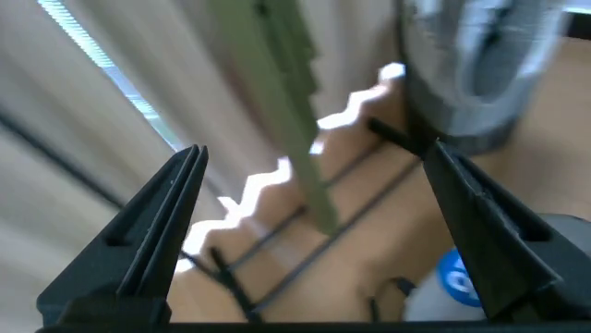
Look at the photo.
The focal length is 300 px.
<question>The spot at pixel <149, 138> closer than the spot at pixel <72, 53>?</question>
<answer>No.</answer>
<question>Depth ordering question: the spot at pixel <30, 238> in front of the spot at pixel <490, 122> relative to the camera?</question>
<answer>Yes.</answer>
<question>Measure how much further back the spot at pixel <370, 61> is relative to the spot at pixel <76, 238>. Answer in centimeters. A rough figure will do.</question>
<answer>34</answer>
